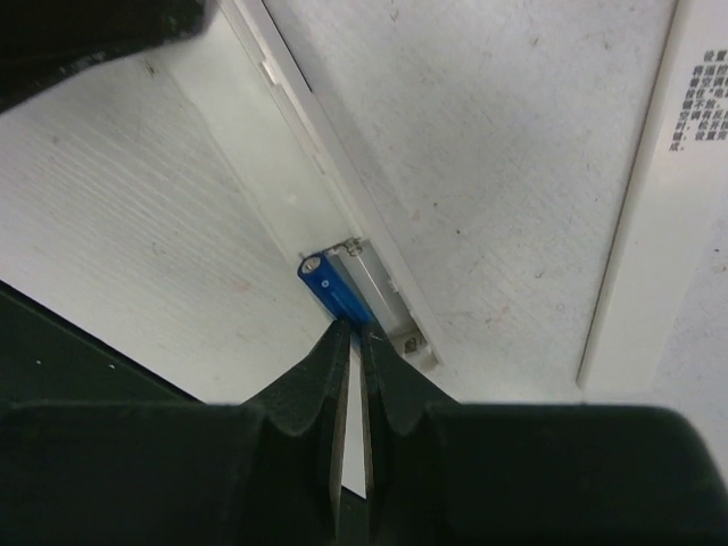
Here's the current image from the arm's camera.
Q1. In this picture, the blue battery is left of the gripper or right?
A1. left

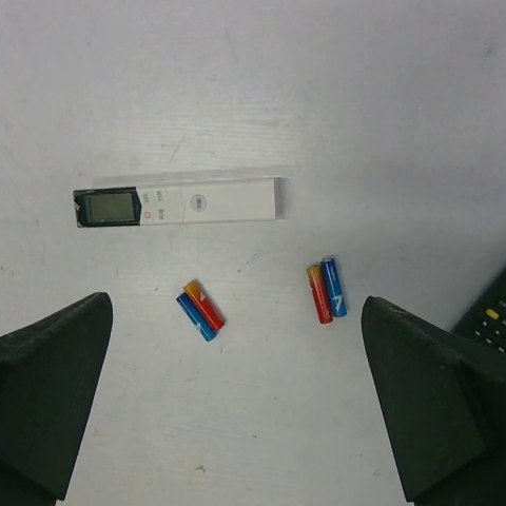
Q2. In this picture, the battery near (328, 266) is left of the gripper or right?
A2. right

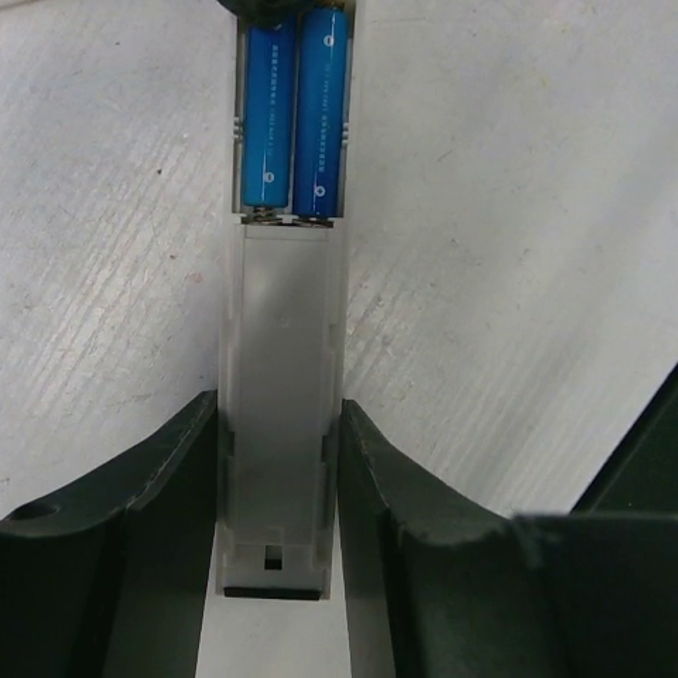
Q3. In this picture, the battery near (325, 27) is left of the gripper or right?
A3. right

